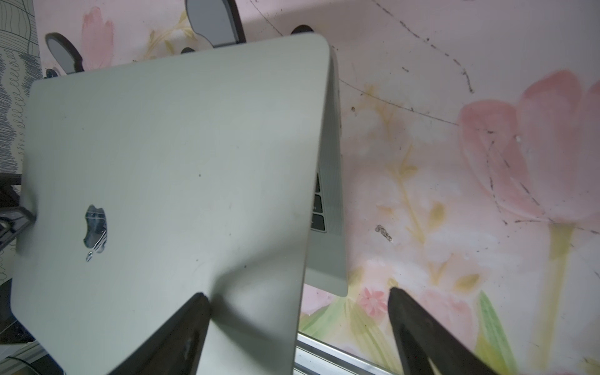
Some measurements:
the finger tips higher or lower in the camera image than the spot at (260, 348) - higher
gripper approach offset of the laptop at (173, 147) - 0.053 metres
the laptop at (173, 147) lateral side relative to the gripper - left
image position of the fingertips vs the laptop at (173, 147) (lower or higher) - lower
